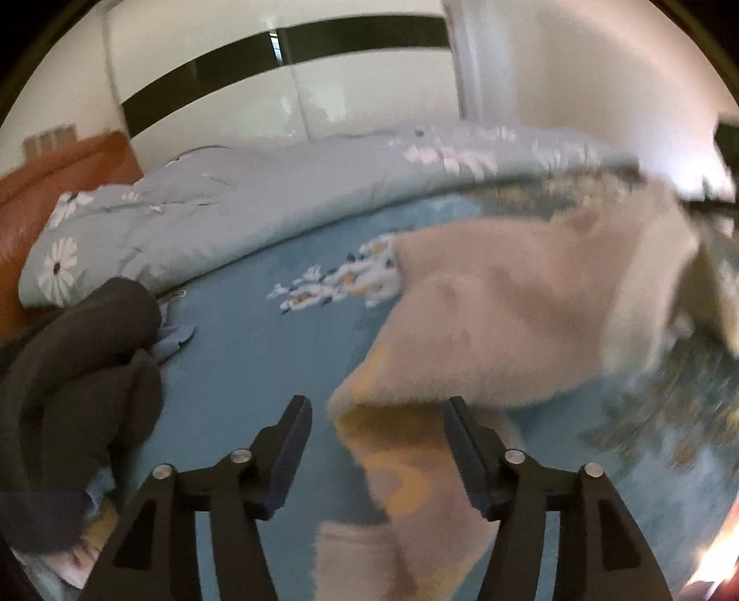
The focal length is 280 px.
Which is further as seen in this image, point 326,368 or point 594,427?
point 326,368

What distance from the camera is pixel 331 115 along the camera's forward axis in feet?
4.268

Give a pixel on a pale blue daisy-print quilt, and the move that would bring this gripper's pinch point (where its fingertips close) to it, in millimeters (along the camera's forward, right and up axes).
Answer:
(240,204), offset (385, -281, 287)

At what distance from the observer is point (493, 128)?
31.25 inches

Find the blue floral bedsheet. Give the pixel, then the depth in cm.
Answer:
(259, 352), 29.8 cm

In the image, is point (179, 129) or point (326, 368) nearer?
point (326, 368)

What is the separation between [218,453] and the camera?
0.698 feet

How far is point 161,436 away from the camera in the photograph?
9.01 inches

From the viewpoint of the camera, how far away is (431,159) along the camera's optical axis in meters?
0.513

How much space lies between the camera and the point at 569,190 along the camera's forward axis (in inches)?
18.50

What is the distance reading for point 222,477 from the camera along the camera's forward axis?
66 mm

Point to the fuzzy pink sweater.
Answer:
[508, 315]

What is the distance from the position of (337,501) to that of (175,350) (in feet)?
0.968

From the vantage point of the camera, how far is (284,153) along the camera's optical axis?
37.51 inches

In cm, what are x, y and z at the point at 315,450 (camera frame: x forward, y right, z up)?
(20.7, -4.6, -10.1)

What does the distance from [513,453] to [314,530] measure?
0.161 metres

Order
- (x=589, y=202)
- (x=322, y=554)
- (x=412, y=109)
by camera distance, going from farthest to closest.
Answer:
(x=412, y=109) → (x=589, y=202) → (x=322, y=554)

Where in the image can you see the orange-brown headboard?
[56,185]

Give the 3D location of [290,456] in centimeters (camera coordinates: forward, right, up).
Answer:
(8.5, -2.8, -4.5)

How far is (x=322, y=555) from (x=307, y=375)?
6.50 inches

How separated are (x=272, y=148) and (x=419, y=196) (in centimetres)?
131.0
